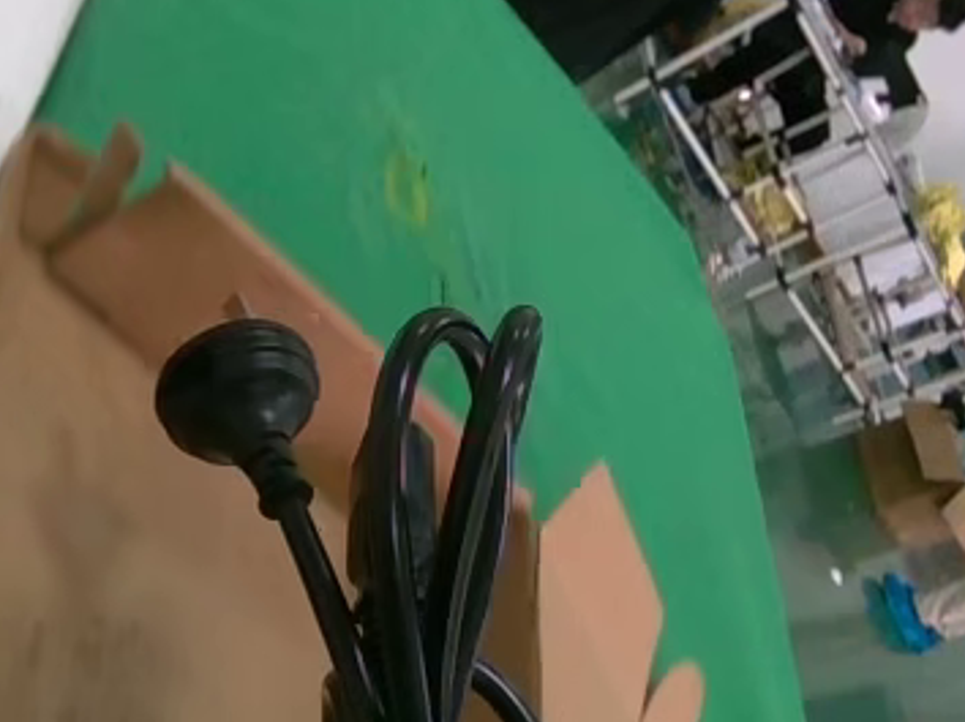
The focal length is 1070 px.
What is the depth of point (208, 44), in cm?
41.6
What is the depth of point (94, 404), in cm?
29.3
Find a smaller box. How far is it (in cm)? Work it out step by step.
Location: (928, 502)
Endpoints: (896, 419), (944, 541)
Size in pixels = √((944 - 896)² + (541 - 419)²) = 131 px
Physical size ≈ 59.8 cm
Depth = focal length · physical size / size in pixels = 1070 · 59.8 / 131 = 488.4 cm
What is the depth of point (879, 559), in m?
4.574
